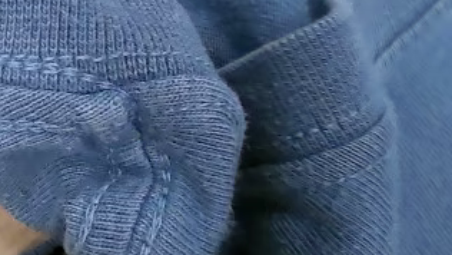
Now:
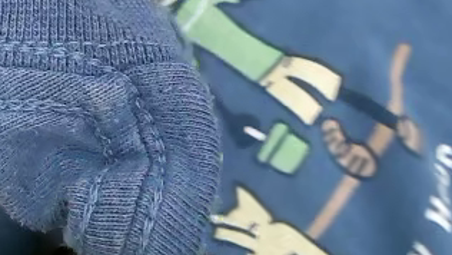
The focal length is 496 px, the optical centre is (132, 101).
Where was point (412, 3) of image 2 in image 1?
out of view
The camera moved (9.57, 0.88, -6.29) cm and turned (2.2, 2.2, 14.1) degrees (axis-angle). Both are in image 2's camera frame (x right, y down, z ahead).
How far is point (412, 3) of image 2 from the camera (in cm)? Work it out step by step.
In image 1: out of view, so can't triangulate
Estimated depth ≈ 16.0 cm
